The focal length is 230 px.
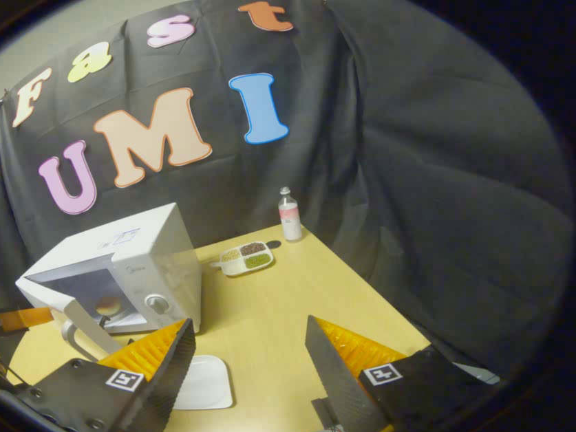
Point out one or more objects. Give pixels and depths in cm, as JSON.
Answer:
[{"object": "white plate", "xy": [207, 384], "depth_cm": 25.3}, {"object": "table", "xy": [287, 307], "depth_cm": 44.3}]

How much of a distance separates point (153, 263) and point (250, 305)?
262mm

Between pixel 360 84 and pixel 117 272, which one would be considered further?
pixel 360 84

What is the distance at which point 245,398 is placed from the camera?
0.748ft

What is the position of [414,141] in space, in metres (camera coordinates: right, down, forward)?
(0.437, -0.286, 0.611)

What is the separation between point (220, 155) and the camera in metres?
0.701

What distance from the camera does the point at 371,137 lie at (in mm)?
792

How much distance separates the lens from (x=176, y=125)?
60.9 cm

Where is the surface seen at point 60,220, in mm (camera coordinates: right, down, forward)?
(-889, -6, 518)

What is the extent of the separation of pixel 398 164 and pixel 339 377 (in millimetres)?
808

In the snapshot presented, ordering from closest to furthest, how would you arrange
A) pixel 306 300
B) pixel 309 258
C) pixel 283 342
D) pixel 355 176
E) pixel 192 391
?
1. pixel 192 391
2. pixel 283 342
3. pixel 306 300
4. pixel 309 258
5. pixel 355 176

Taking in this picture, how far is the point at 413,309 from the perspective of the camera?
0.784m

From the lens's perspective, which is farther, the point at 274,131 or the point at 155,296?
the point at 274,131

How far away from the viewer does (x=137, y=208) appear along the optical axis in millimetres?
651

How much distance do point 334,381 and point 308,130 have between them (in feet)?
2.687

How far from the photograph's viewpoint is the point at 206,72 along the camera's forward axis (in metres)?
0.572

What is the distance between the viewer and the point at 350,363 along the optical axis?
3.18 inches

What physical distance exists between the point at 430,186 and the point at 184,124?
837 millimetres
